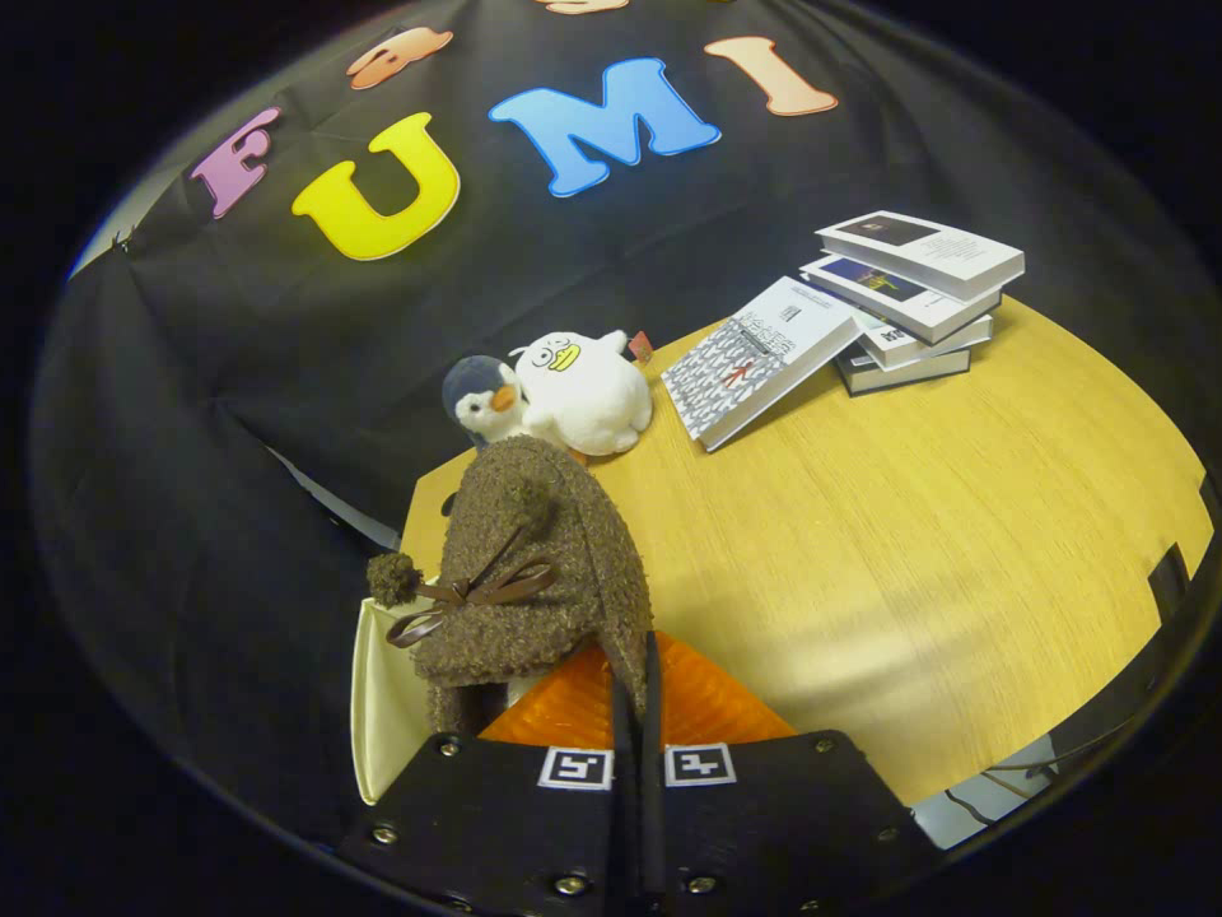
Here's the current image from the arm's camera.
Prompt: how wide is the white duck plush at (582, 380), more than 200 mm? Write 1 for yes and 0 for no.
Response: 0

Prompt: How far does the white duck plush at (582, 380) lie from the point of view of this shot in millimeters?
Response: 499 mm

